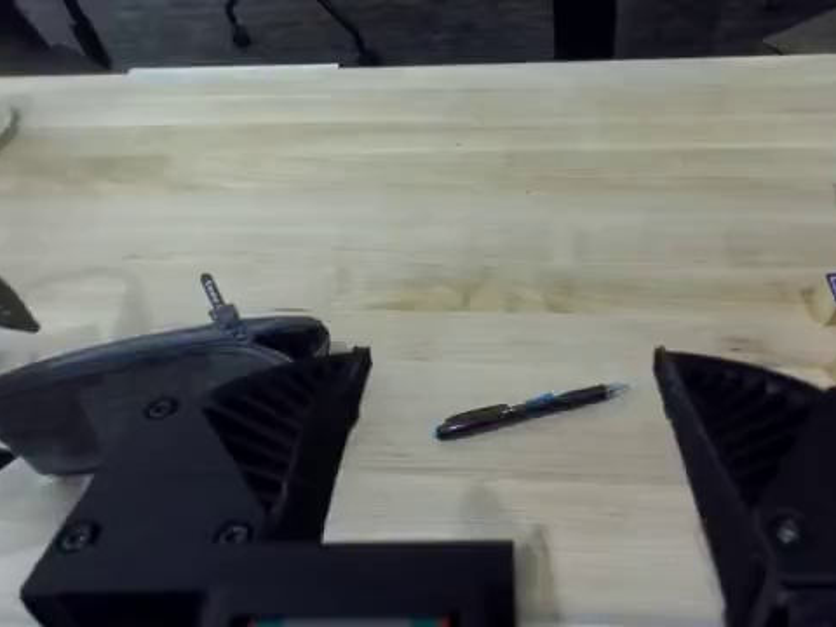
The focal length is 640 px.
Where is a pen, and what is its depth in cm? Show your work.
Position in the image: (495, 417)
Edges: (436, 432), (622, 384)
Size in pixels = √((622 - 436)² + (432 - 384)²) = 192 px
Physical size ≈ 14.1 cm
Distance = focal length × physical size / size in pixels = 640 × 14.1 / 192 = 47.0 cm
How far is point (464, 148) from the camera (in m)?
0.629
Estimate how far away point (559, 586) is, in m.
0.410
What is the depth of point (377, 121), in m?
0.660
